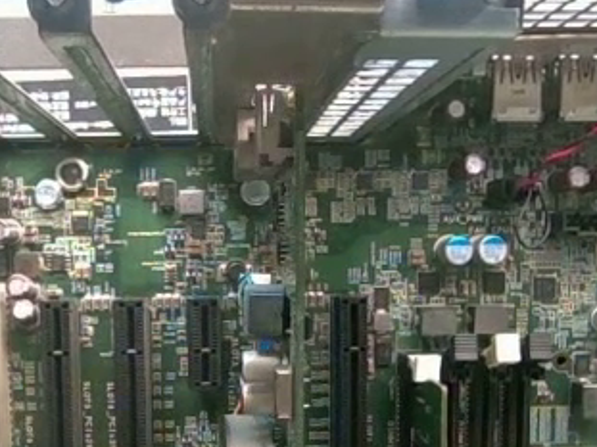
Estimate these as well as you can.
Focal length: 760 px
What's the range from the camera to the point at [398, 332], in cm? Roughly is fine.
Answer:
Around 22 cm.
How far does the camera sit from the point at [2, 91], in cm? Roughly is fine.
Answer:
The depth is 15 cm.
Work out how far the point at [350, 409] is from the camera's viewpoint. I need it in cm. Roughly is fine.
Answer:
Around 21 cm.
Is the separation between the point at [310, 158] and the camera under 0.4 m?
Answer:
yes
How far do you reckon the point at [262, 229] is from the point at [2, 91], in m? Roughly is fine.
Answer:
I get 0.09 m.
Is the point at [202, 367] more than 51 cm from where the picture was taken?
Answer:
no
